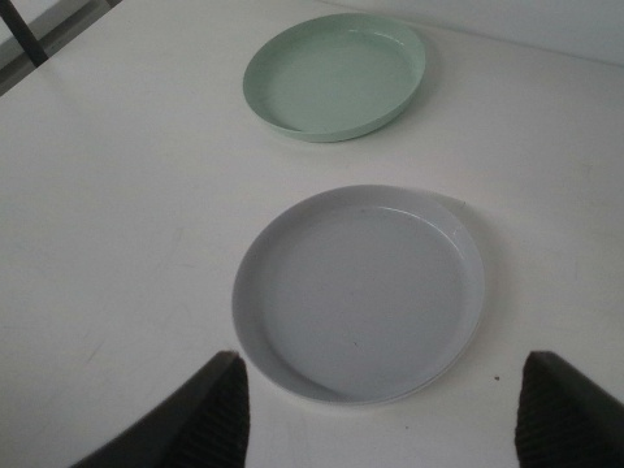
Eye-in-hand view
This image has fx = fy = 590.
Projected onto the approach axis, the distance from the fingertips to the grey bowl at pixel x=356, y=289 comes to 312 millimeters.
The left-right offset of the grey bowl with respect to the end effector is 6 millimeters left.
